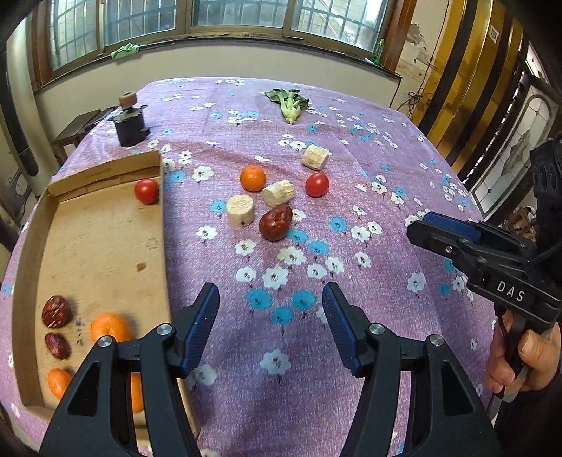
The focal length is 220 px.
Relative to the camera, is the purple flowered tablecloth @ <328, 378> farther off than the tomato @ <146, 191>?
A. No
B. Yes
A
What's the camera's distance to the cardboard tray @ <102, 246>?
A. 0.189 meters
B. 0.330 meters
A
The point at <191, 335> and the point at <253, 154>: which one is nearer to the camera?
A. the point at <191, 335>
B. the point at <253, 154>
A
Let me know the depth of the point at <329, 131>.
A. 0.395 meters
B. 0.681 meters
A
